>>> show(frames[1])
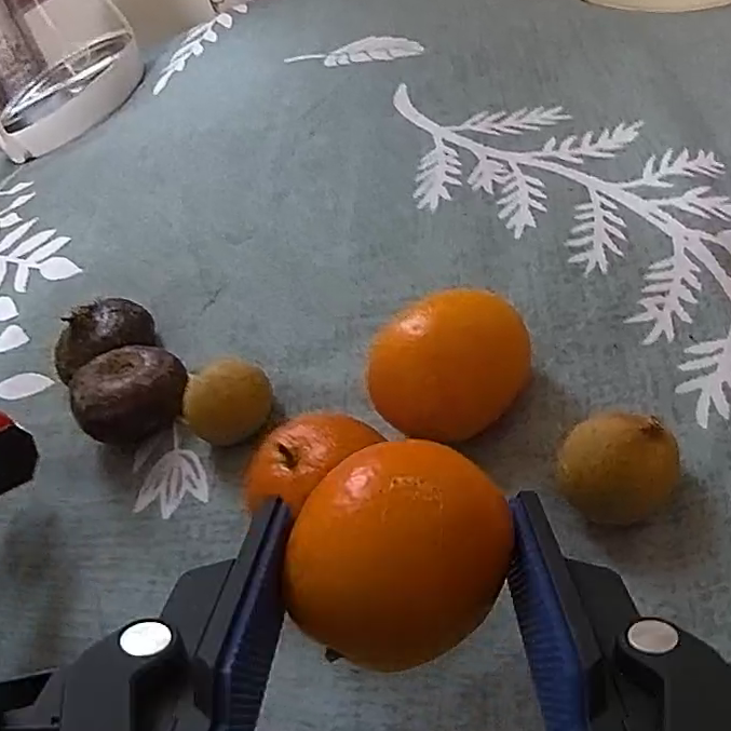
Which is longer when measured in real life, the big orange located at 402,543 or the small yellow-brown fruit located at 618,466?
big orange
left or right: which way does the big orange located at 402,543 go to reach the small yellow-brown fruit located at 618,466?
right
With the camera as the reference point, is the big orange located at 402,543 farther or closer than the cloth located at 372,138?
closer
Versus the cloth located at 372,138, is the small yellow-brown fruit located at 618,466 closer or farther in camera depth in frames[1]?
closer
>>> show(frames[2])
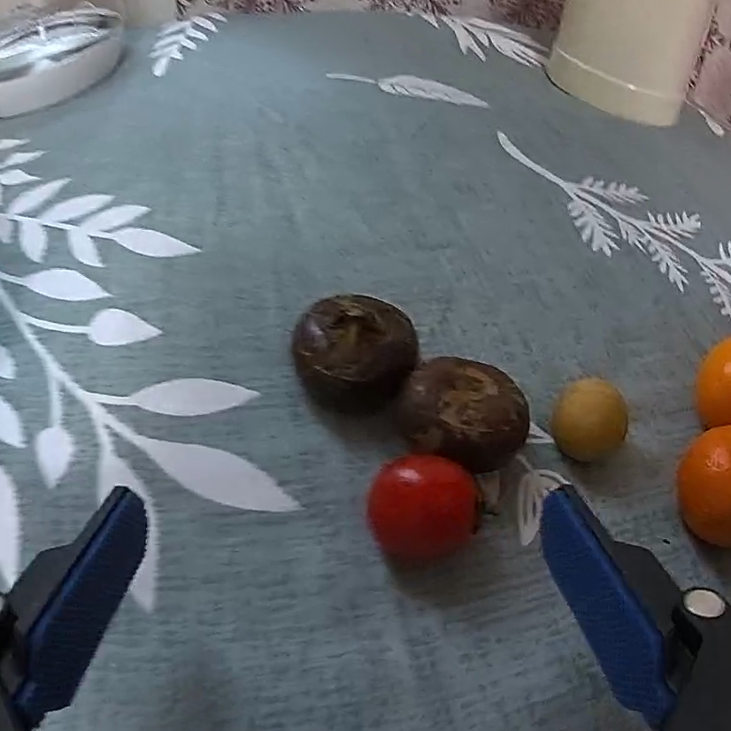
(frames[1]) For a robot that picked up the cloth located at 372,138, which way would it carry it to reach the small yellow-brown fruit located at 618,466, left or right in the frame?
right
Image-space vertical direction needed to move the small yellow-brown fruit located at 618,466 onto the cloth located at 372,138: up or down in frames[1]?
up
